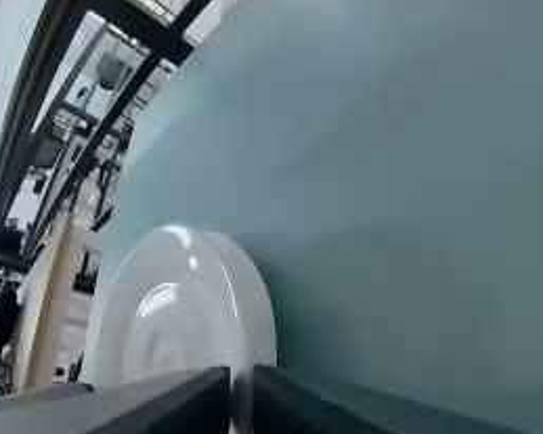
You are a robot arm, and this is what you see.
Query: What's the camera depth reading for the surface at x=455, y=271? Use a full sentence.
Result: Relative to the camera, the surface at x=455, y=271 sits at a depth of 104mm.
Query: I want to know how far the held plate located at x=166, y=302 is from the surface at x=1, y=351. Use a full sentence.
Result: The real-world distance between the held plate located at x=166, y=302 and the surface at x=1, y=351 is approximately 1213mm.
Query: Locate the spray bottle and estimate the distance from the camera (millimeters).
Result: This image doesn't seem to have a spray bottle in it.
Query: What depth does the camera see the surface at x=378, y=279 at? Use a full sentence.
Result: The z-distance from the camera to the surface at x=378, y=279 is 123mm.
